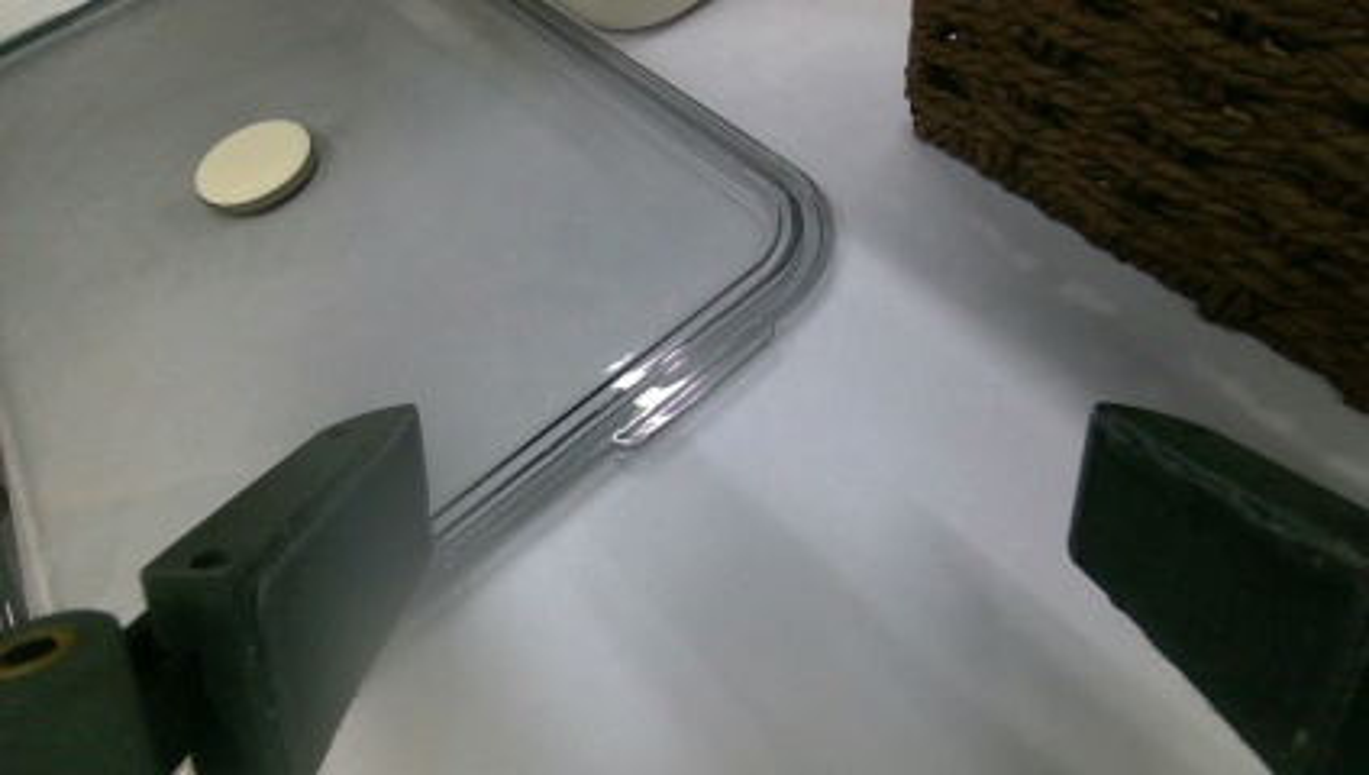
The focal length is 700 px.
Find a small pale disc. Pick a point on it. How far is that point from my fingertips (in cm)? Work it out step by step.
Where the fingertips would meet: pixel (738, 427), depth ≈ 11.2 cm
Small pale disc: pixel (253, 169), depth ≈ 20.3 cm
Forward = object depth - fingertip depth = 20.3 - 11.2 = 9.1 cm
Right of the fingertips ≈ -13.4 cm
Down from the fingertips ≈ -7.0 cm
Straight-line distance = √(forward² + right² + down²) = √(9.1² + (-13.4)² + (-7.0)²) = 17.6 cm
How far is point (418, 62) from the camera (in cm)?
22.6
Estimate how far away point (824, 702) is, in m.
0.114
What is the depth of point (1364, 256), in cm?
11.1
